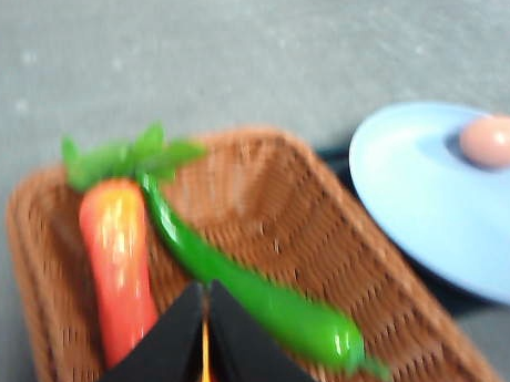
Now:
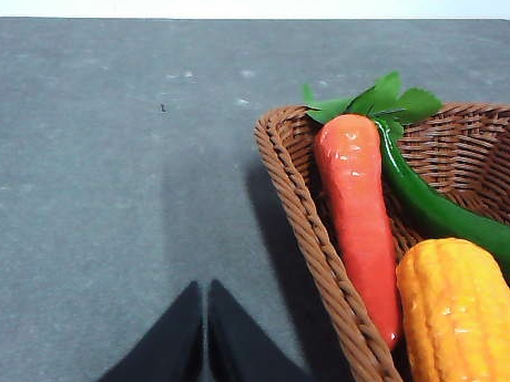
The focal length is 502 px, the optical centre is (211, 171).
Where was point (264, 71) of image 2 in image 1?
[49, 52]
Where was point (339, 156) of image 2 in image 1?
[99, 239]
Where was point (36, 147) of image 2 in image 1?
out of view
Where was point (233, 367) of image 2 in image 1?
on the gripper
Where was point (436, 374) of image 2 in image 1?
out of view
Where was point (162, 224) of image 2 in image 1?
out of view
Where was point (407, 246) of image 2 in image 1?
hidden
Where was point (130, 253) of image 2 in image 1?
out of view
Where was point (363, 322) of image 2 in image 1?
out of view
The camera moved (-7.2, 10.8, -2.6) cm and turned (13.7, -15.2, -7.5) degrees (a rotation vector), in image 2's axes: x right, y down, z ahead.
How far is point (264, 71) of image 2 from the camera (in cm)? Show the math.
Match in image 1: (49, 52)
Lens distortion: small
Without the rotation = (49, 52) rotated by (-13.7, 15.2, 7.5) degrees = (198, 167)
Shift in y = 167 − 71 = 96 px
Pixels from centre = 167 − 171 = -4 px
Depth = (focal length × move down − pixels from centre × move ahead) / shift = (502 × 10.8 − (-4) × (-2.6)) / 96 = (5421.6 − 10.4) / 96 = 5411.2 / 96 = 56.4 cm
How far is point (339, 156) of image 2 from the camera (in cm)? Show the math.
Match in image 1: (99, 239)
Lens distortion: small
Without the rotation = (99, 239) rotated by (-13.7, 15.2, 7.5) degrees = (215, 357)
Shift in y = 357 − 156 = 201 px
Pixels from centre = 357 − 171 = 186 px
Depth = (focal length × move down − pixels from centre × move ahead) / shift = (502 × 10.8 − 186 × (-2.6)) / 201 = (5421.6 − (-483.6)) / 201 = 5905.2 / 201 = 29.4 cm
